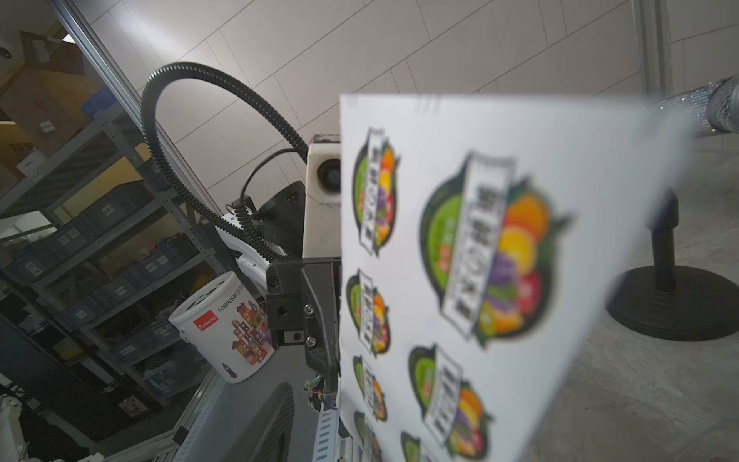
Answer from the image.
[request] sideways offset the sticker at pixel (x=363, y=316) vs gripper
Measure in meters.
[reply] Right 0.001 m.
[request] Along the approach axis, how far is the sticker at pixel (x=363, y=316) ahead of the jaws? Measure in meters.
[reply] ~0.010 m.
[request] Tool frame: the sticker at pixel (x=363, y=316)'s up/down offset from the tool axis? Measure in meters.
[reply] Up 0.025 m.
